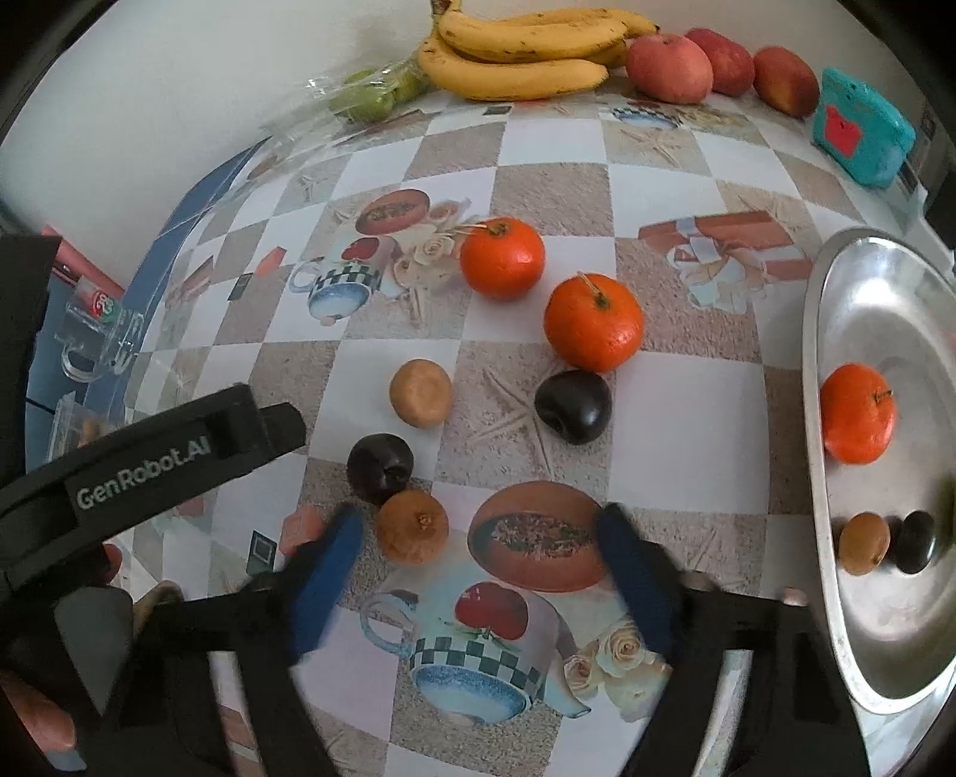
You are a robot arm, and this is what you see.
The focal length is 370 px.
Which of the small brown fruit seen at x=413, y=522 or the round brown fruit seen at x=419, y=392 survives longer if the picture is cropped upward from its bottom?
the round brown fruit
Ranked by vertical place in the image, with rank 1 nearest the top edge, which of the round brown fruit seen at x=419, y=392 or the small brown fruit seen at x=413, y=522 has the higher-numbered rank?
the small brown fruit
